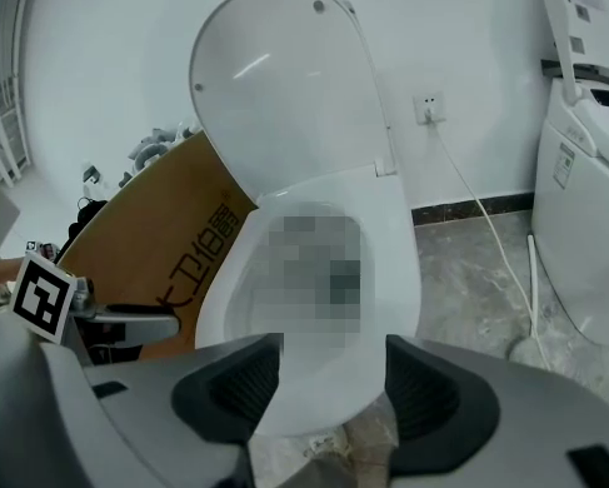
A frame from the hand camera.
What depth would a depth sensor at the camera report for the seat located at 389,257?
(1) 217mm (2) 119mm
1
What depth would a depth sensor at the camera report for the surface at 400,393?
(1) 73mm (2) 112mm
1
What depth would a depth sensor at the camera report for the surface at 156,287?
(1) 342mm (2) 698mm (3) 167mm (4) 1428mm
1
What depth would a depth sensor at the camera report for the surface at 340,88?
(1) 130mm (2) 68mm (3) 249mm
3
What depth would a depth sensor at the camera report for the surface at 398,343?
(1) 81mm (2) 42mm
1
